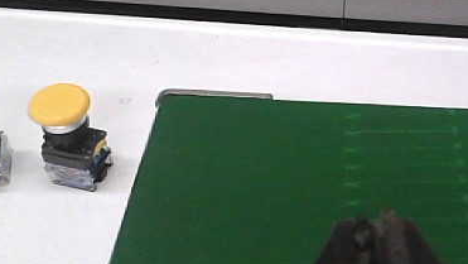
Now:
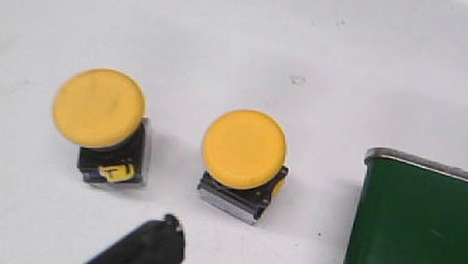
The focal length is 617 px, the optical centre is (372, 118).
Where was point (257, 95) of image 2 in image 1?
[93, 114]
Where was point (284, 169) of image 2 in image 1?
[102, 131]
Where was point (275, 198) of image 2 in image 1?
[111, 171]
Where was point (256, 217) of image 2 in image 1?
[94, 181]
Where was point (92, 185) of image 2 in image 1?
out of view
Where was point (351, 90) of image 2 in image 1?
hidden
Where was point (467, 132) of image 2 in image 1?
hidden
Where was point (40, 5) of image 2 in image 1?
out of view
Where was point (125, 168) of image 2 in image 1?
out of view
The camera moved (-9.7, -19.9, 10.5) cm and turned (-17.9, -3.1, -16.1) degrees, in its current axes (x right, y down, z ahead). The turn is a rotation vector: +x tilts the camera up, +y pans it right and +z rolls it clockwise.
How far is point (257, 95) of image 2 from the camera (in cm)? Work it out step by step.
Match in image 1: (93, 114)
Lens distortion: small
Corrected for the turn = (93, 114) rotated by (17.9, 3.1, 16.1) degrees = (154, -160)
Shift in y = -160 - 95 = -255 px
Pixels from centre = -160 - 118 = -278 px
Depth = (focal length * move down - pixels from centre * move ahead) / shift = (617 * (-19.9) - (-278) * 10.5) / (-255) = (-12278.3 - (-2919)) / (-255) = -9359.3 / (-255) = 36.7 cm
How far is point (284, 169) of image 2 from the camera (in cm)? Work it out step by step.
Match in image 1: (102, 131)
Lens distortion: small
Corrected for the turn = (102, 131) rotated by (17.9, 3.1, 16.1) degrees = (160, -138)
Shift in y = -138 - 169 = -307 px
Pixels from centre = -138 - 118 = -256 px
Depth = (focal length * move down - pixels from centre * move ahead) / shift = (617 * (-19.9) - (-256) * 10.5) / (-307) = (-12278.3 - (-2688)) / (-307) = -9590.3 / (-307) = 31.2 cm
